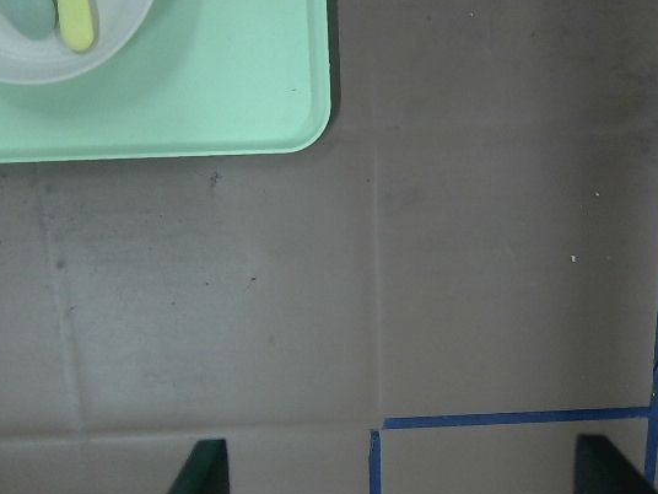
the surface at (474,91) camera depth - 0.42 m
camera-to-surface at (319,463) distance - 0.49 m
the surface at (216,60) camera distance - 0.41 m
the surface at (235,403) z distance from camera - 0.48 m
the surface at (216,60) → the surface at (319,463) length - 0.33 m
